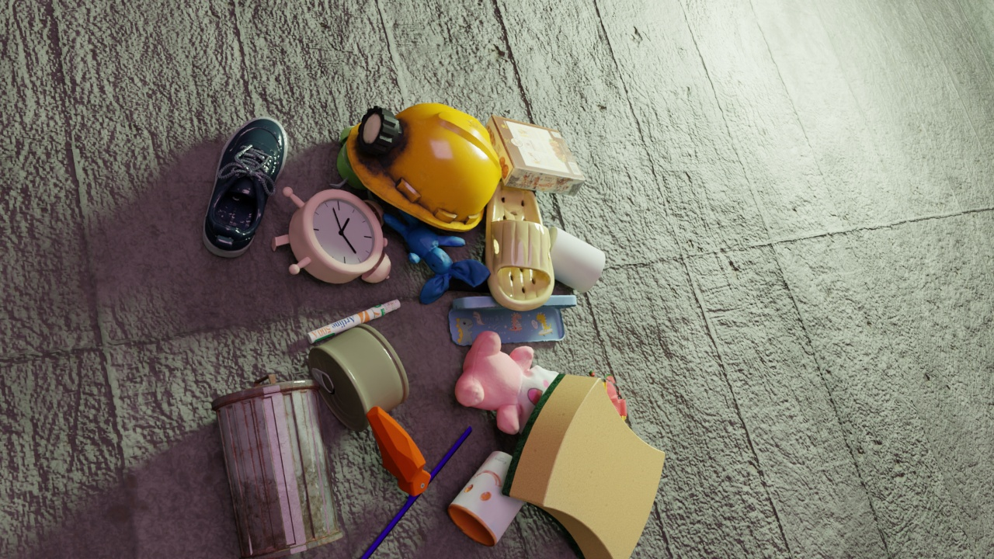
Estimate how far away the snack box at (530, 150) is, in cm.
122.9
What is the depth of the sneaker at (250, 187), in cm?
99.7
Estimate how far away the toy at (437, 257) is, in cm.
108.3
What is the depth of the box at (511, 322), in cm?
113.3
